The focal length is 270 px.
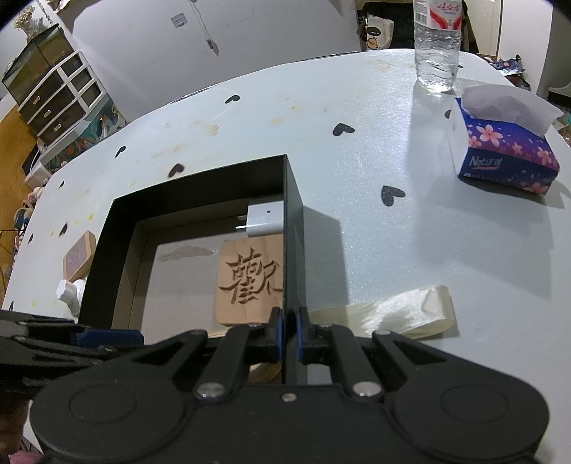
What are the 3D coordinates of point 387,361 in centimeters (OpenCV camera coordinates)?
(2.9, 3.4, 7.1)

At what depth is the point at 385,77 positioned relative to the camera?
342mm

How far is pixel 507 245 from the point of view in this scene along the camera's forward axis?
0.612ft

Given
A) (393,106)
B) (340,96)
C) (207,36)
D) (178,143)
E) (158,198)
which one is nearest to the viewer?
(158,198)

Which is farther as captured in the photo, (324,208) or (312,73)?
(312,73)

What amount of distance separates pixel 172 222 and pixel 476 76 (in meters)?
0.537

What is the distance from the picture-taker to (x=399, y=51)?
1.251 ft

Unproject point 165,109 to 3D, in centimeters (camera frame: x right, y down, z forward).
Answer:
(-26.8, -29.5, 46.5)

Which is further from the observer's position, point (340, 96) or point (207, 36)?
point (207, 36)

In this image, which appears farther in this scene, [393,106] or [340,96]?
[340,96]

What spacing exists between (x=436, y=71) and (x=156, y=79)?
1.097 metres

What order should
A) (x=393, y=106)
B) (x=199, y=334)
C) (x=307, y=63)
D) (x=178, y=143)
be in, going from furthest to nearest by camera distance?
(x=307, y=63)
(x=178, y=143)
(x=393, y=106)
(x=199, y=334)

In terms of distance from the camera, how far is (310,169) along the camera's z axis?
0.279m

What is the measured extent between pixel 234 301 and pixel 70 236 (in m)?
0.391

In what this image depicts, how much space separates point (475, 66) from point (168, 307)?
63.3cm

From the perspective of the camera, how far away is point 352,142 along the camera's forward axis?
285 mm

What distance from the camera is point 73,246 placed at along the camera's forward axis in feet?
1.030

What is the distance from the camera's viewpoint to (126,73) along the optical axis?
80.4 centimetres

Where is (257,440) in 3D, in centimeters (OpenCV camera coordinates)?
(-0.6, 3.6, 4.0)

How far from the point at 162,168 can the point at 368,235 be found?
30.9 cm

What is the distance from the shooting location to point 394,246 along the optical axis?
216 millimetres

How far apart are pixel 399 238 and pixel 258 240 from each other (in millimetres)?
123

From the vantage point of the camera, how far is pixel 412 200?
232 millimetres
